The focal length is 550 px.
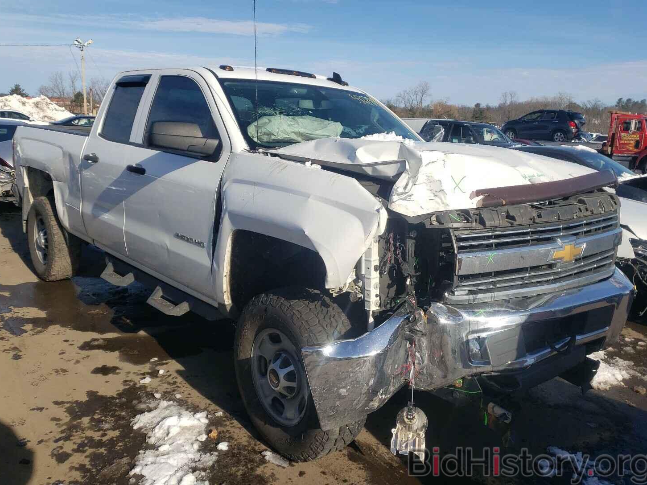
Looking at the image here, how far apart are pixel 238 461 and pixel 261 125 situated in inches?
80.3

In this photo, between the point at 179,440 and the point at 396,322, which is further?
the point at 179,440

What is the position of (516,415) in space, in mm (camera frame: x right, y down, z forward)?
(1285, 1156, 3717)

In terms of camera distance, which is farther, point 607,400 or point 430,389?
point 607,400

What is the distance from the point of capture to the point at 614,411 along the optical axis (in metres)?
3.84

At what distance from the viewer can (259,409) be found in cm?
319

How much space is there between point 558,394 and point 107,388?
323 cm

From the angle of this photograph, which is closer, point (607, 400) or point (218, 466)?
point (218, 466)

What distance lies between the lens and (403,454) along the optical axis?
127 inches

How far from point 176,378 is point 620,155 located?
71.1 feet

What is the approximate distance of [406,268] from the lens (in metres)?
2.62

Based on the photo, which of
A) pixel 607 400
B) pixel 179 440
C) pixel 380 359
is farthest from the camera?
pixel 607 400

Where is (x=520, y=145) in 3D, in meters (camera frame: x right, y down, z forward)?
(3.32, -1.63, 9.39)

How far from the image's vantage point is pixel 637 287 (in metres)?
5.29

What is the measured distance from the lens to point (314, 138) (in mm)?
3768

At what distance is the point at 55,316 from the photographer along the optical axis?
5244 mm

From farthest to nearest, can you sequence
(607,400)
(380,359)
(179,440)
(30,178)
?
(30,178)
(607,400)
(179,440)
(380,359)

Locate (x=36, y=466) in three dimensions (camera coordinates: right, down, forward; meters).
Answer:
(-1.55, 1.21, 2.96)

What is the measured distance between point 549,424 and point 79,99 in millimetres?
50519

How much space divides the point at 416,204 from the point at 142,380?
253cm

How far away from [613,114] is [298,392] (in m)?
22.0

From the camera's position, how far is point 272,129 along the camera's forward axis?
3620 mm

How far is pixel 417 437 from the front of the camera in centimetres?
265
